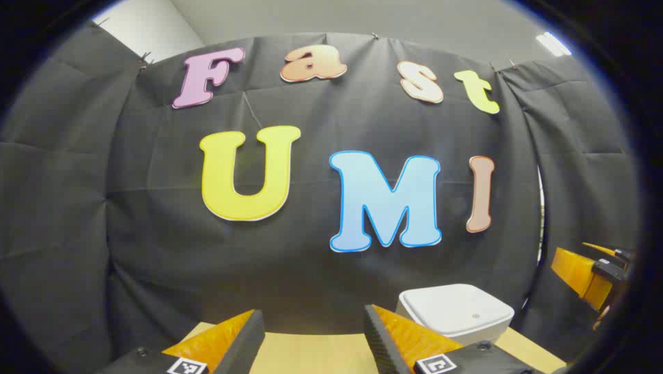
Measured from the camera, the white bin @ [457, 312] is 30.5 centimeters away.
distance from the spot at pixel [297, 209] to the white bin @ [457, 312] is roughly 53.3 centimeters
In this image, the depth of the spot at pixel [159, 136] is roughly 65.3 centimeters.
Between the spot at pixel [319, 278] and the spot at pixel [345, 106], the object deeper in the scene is the spot at pixel [345, 106].
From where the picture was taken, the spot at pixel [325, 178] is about 68.4 centimeters away.
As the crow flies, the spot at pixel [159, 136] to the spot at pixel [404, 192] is 92.1 centimeters.
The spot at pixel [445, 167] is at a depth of 68.7 centimeters.
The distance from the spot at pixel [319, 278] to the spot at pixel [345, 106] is 65.9 centimeters.
